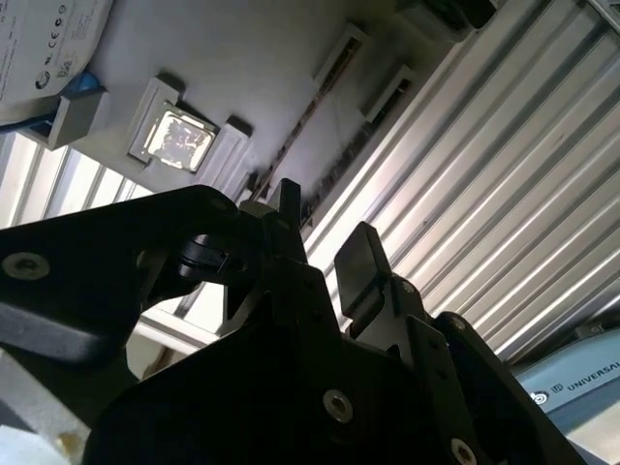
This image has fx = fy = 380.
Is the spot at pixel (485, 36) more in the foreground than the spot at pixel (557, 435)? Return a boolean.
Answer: False
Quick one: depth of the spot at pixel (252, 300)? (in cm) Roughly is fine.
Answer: 10
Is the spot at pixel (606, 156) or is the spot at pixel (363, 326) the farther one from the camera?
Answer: spot at pixel (606, 156)
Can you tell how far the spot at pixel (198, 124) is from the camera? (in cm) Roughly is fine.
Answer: 23
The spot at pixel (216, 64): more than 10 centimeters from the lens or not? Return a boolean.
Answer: True
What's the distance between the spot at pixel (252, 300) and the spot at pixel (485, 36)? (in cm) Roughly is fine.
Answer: 22
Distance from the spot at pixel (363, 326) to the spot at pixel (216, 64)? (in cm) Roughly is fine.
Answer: 18
